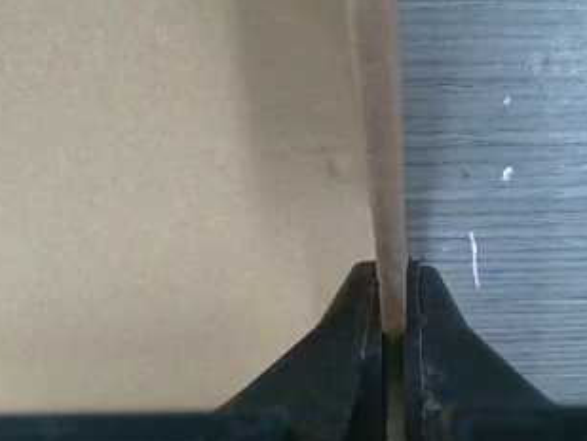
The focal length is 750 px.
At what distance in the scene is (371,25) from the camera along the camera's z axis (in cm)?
13.5

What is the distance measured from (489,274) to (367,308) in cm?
7.0

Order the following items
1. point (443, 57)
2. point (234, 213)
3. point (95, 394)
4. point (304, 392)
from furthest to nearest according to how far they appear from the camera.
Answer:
point (95, 394) → point (234, 213) → point (443, 57) → point (304, 392)

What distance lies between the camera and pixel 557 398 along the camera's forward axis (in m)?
0.198

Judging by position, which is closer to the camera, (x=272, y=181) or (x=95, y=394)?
(x=272, y=181)

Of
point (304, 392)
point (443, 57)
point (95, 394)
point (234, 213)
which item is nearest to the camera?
point (304, 392)

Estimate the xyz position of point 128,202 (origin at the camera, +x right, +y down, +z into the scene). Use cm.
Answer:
(-3.6, -0.4, 17.1)

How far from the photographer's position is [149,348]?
0.196 meters

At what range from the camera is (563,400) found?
0.198 meters

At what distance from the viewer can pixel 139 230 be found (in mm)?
176

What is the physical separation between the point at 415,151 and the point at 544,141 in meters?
0.028

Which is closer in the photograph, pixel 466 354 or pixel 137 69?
pixel 466 354

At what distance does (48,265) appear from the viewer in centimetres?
18.3

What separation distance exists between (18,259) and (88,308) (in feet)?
0.066

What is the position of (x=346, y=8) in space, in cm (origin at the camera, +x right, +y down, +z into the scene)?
(1.0, -3.9, 13.5)

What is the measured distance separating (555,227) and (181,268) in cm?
8.8

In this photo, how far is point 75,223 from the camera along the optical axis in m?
0.176

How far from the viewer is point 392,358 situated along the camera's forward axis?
102 mm

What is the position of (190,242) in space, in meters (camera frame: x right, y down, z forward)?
(-0.023, 0.005, 0.176)

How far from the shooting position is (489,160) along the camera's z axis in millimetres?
158

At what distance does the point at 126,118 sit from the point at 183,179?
0.058ft

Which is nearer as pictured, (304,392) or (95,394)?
(304,392)

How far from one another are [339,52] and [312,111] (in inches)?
0.56
